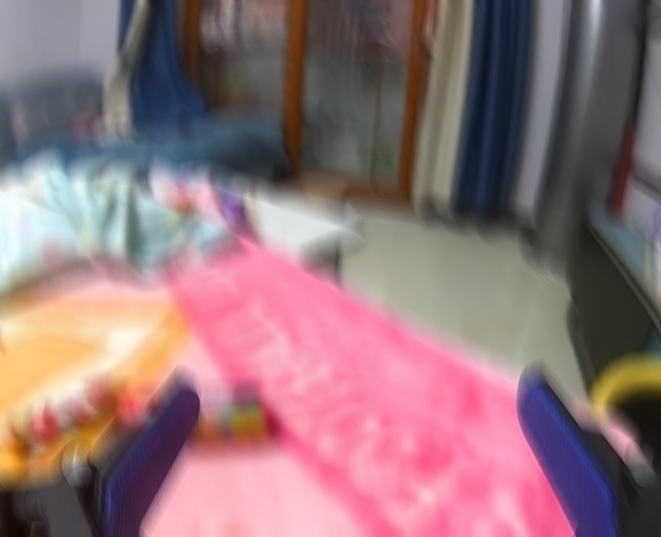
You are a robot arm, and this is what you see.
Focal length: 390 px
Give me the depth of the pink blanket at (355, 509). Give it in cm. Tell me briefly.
Somewhere near 19 cm.

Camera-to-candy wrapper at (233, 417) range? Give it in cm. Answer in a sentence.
The depth is 22 cm.

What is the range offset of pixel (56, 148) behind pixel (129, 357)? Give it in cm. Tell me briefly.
Close to 156 cm.

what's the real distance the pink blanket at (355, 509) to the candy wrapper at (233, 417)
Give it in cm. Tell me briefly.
Straight line: 9 cm.

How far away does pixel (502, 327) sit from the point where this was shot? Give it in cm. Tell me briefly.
Looks like 128 cm.

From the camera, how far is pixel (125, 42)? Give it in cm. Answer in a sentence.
It's about 201 cm away.

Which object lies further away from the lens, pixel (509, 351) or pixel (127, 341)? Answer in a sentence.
I'd go with pixel (509, 351).

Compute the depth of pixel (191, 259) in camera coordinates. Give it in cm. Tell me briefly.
Looks like 44 cm.

